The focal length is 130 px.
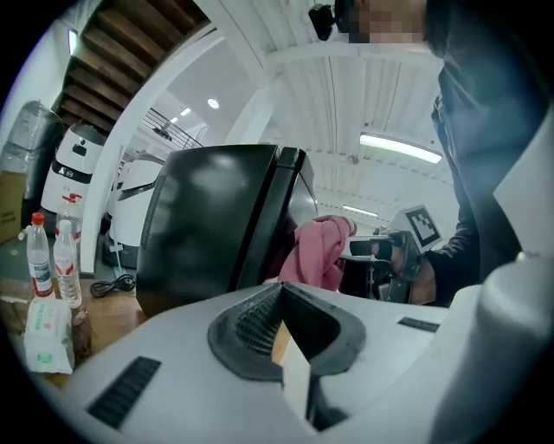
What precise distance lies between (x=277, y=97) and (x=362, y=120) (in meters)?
1.209

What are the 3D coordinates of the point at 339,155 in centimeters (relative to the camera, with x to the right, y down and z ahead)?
(119.3, -125.2, 233.2)

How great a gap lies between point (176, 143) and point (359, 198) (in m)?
7.818

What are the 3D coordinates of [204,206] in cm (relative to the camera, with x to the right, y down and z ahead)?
(-11.6, -1.8, 18.5)

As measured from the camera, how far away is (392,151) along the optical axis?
1.631 meters

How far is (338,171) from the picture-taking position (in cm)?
297.0

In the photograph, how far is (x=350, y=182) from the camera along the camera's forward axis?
10.605 feet

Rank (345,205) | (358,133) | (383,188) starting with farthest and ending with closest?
(345,205) > (383,188) > (358,133)

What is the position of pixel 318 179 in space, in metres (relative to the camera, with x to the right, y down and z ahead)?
(1.178, -1.160, 3.773)

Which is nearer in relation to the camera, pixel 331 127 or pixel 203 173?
pixel 203 173

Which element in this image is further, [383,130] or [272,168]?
[383,130]

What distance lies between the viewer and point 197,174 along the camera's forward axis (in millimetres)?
206

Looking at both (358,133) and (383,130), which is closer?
(383,130)

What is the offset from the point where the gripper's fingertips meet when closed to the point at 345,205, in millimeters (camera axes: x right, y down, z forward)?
(2249, -507, 4080)

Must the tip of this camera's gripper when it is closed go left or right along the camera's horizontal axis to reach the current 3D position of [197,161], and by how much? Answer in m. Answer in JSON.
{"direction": "left", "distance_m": 0.166}

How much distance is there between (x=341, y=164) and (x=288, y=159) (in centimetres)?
268.5

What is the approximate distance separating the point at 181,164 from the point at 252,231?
0.243 metres

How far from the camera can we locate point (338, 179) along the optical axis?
3349mm

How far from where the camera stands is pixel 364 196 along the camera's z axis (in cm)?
360.1

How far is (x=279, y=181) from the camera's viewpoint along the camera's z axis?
0.158 m

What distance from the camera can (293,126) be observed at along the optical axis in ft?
6.083

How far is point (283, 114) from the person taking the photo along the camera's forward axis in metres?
1.588

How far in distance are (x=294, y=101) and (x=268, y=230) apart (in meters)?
2.226

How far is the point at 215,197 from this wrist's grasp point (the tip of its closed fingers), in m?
0.150

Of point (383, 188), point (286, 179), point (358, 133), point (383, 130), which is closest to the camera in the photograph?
point (286, 179)

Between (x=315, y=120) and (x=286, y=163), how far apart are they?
228.8 cm
